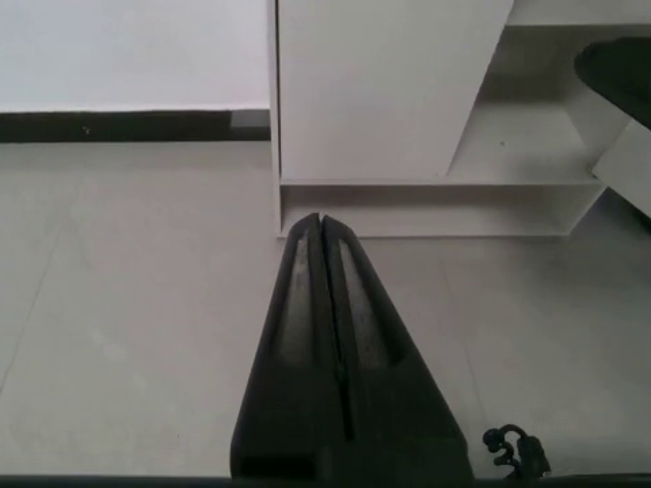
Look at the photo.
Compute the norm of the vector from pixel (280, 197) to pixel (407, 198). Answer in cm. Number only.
25.7

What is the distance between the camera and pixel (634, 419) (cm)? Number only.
65.1

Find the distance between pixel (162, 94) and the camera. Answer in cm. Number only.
83.0

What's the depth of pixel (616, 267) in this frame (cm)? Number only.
81.4

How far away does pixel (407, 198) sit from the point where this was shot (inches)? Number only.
32.7

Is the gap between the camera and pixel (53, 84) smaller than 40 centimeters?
no

